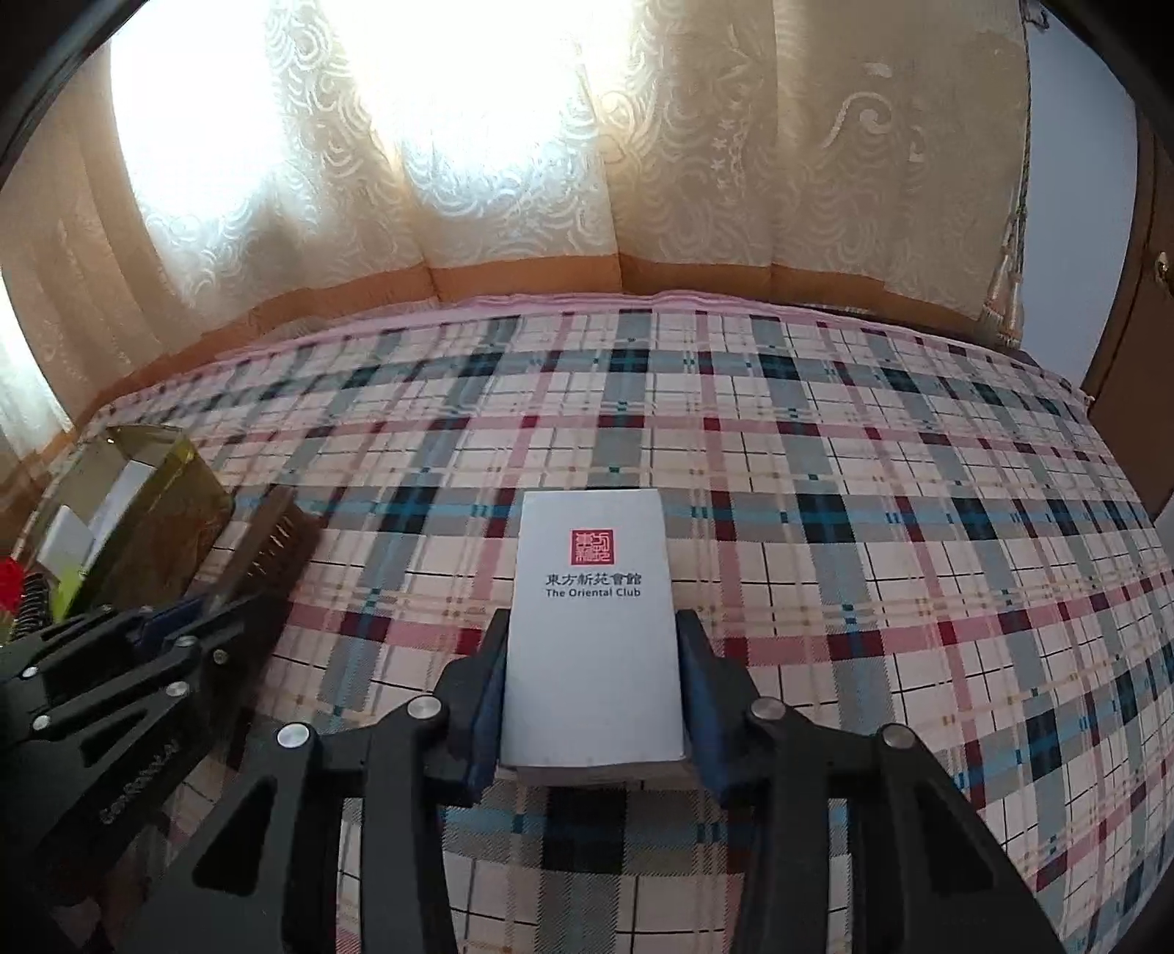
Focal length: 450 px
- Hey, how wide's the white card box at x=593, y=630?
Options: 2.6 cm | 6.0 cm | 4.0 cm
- 4.0 cm
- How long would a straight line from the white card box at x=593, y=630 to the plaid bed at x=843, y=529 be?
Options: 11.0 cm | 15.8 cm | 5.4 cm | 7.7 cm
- 11.0 cm
